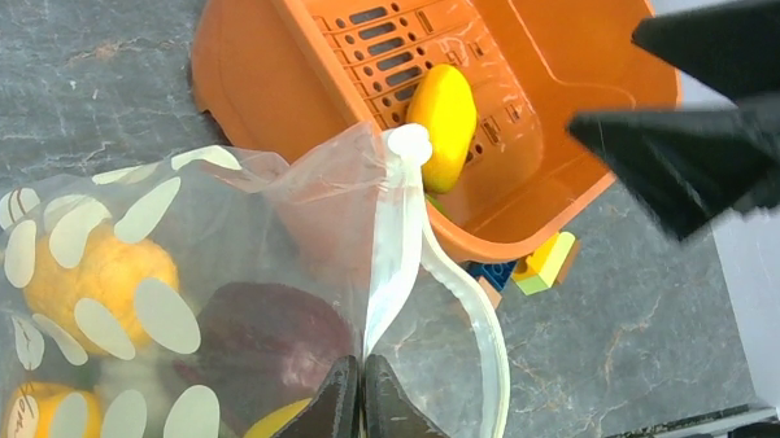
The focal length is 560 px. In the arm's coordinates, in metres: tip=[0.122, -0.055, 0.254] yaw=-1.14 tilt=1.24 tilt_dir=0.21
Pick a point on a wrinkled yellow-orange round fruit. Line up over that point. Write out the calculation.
Wrinkled yellow-orange round fruit: at (117, 265)
Where the gripper would land: (152, 428)
Error right in the picture ~ -0.051 m
Error up in the picture ~ 0.053 m
Picture right, in the arm's axes = (cos(yaw), sin(yaw)) = (cos(-1.14), sin(-1.14)) = (0.418, -0.909)
Picture up, in the arm's axes = (-sin(yaw), cos(yaw)) = (0.909, 0.418)
Move = error right * picture right + error up * picture up = -0.051 * (0.418, -0.909) + 0.053 * (0.909, 0.418) = (0.027, 0.069) m
New position = tip + move = (0.122, -0.055) + (0.027, 0.069) = (0.149, 0.014) m
Distance to move = sqrt(0.027**2 + 0.069**2) = 0.074 m
Lined up before moving (within 0.02 m)? 0.074 >= 0.02, so no
